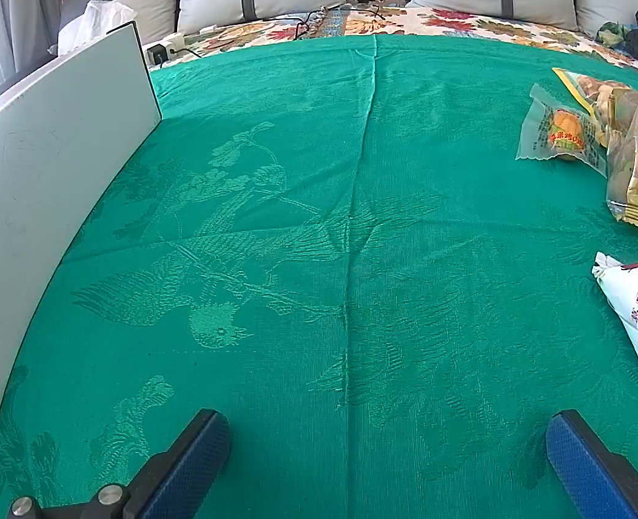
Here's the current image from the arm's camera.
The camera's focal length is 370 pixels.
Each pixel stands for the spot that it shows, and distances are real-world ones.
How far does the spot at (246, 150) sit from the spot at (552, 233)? 18.7 centimetres
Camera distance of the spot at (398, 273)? 14.7 centimetres
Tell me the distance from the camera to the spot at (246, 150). 23.5 centimetres
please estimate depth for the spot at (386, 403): 11.1 centimetres
